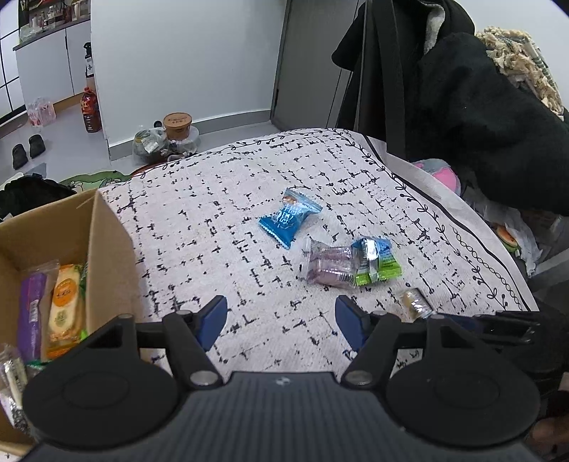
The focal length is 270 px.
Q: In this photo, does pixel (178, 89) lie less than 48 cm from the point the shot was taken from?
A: Nope
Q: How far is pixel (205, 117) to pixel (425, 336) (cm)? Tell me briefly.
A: About 145 cm, straight-line.
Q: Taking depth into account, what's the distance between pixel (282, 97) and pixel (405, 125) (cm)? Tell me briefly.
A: Best guess: 117 cm.
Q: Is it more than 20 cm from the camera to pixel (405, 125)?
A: Yep
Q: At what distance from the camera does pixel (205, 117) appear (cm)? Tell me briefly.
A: 128 cm from the camera.
